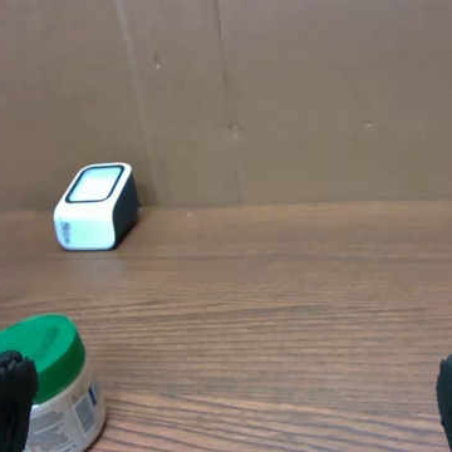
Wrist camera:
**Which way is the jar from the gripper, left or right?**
Left

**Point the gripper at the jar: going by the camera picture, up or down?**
Down

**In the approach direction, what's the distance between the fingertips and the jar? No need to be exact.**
About 11 cm

